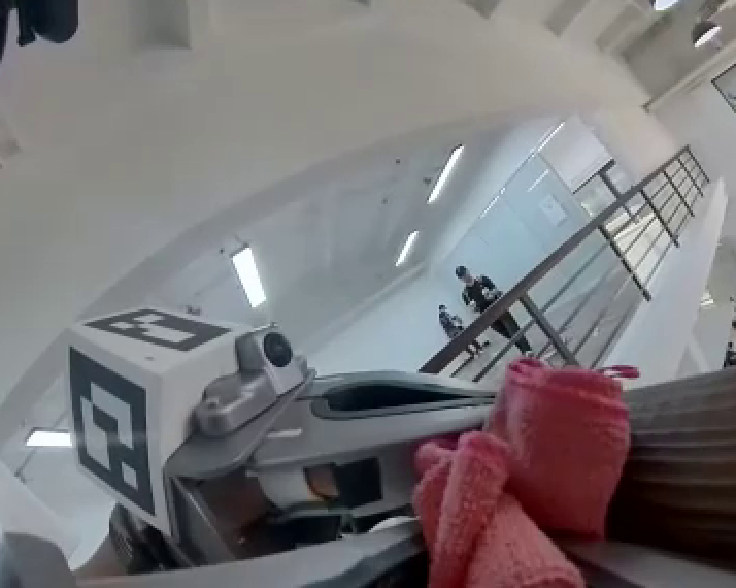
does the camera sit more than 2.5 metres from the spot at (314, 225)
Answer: Yes
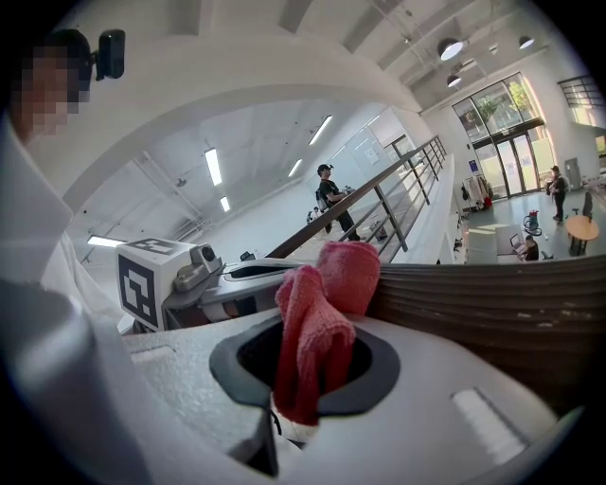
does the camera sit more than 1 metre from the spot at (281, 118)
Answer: Yes
